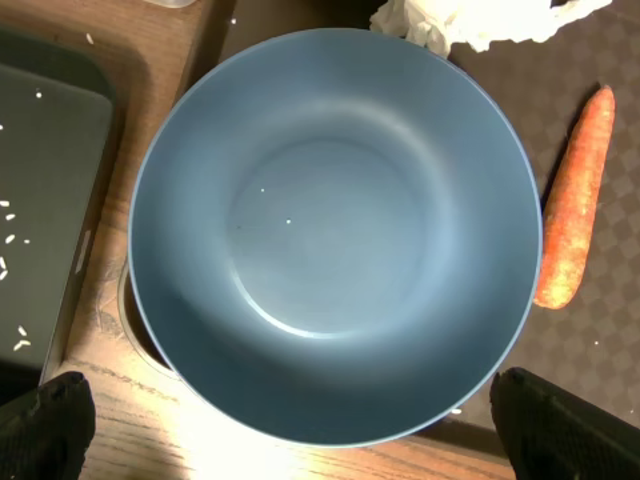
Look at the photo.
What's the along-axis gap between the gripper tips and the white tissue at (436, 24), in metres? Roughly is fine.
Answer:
0.19 m
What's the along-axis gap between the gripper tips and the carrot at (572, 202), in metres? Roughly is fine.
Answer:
0.16 m
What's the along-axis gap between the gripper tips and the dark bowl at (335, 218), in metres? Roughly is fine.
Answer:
0.16 m
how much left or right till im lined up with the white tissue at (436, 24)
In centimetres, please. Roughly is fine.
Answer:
8 cm right
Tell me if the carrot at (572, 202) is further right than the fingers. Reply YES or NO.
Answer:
YES
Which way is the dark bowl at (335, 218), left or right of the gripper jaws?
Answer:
right
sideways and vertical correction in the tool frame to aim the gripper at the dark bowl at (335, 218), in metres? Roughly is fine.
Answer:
0.03 m right and 0.03 m down
